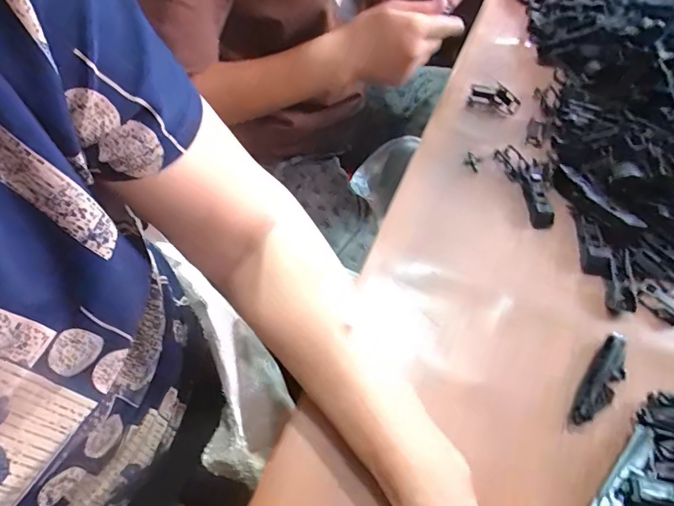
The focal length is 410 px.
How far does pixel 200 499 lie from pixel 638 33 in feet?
2.428

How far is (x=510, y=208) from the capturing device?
1.346 ft

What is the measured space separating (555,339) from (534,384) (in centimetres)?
4.5

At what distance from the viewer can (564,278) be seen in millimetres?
373

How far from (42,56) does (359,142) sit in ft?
2.122

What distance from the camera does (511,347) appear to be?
13.70 inches

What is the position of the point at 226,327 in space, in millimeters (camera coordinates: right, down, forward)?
(-107, 72, 401)

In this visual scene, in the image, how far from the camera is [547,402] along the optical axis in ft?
1.045

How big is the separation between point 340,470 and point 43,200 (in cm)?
24.4

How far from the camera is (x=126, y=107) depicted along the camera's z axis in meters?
0.188

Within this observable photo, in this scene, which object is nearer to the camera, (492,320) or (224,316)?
(492,320)

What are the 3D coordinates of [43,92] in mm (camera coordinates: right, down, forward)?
(-116, -64, 164)

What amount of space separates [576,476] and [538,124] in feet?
1.163

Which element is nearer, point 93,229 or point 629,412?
point 93,229

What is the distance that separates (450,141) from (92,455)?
17.04 inches

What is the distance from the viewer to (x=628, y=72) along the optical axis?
0.482m

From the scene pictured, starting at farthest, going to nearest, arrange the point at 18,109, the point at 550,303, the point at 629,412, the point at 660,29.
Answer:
the point at 660,29
the point at 550,303
the point at 629,412
the point at 18,109

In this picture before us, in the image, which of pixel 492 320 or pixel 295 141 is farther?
pixel 295 141

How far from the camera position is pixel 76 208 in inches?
7.53

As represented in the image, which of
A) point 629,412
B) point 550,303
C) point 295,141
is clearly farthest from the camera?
point 295,141

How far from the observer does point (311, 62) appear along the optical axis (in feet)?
1.579

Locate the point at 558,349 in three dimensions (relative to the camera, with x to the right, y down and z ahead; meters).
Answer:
(0.183, 0.079, 0.341)

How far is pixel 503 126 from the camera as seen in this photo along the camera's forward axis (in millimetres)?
468
